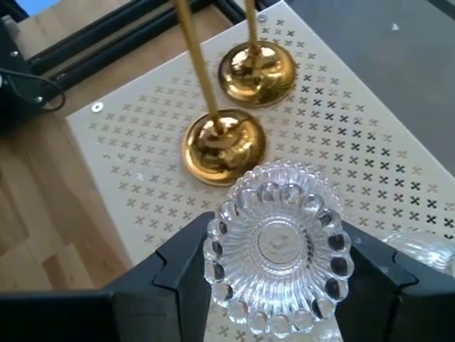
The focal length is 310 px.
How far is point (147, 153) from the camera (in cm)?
24.8
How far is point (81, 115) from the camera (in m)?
0.27
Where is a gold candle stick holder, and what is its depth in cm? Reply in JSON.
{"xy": [257, 69], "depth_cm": 24.8}
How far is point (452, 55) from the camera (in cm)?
142.5
